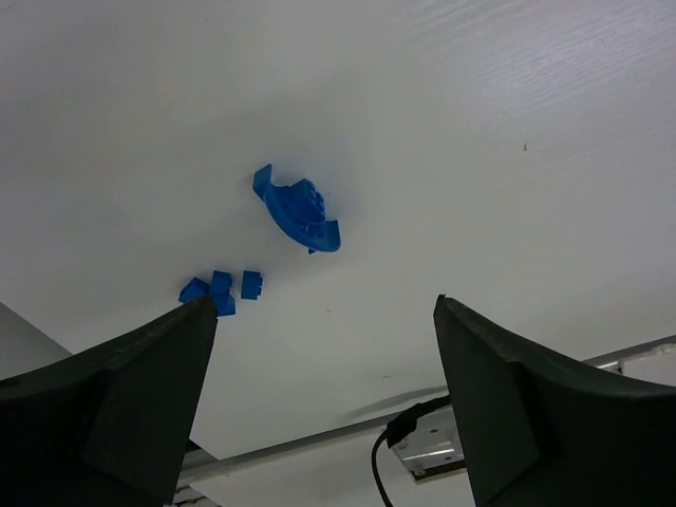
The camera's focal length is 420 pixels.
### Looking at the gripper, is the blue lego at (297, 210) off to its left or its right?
left

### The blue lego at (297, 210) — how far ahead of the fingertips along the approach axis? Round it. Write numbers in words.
six centimetres

